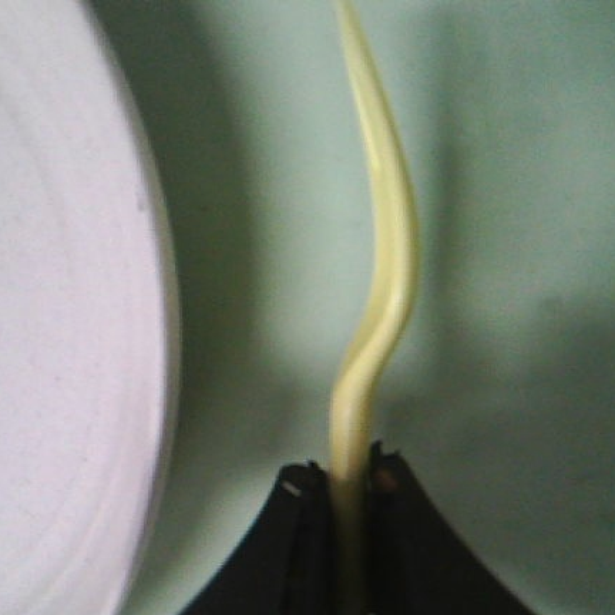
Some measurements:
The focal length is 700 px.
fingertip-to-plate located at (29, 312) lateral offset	left 0.07 meters
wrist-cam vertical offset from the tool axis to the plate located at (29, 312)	up 0.02 meters
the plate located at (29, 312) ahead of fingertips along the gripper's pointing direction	0.05 meters
